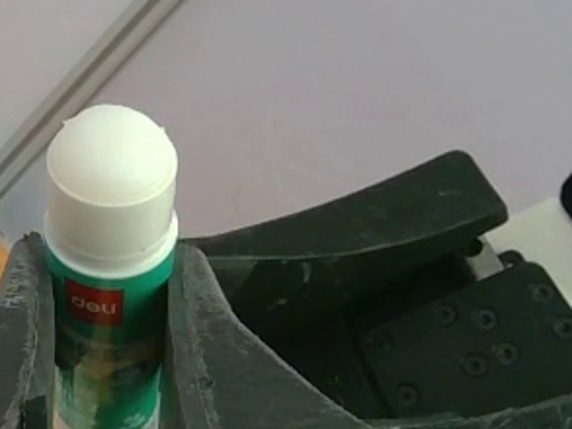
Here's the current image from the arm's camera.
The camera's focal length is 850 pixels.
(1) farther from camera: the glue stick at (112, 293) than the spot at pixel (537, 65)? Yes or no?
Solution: No
